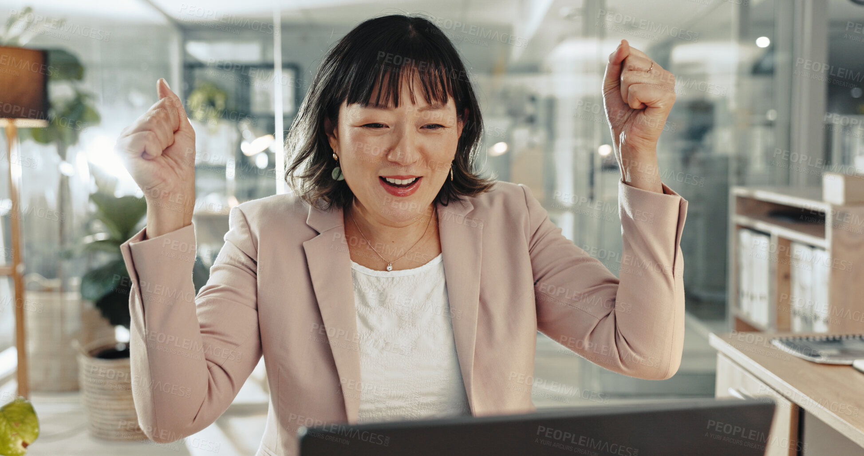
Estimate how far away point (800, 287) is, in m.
2.455
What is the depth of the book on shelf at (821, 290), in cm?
227.7
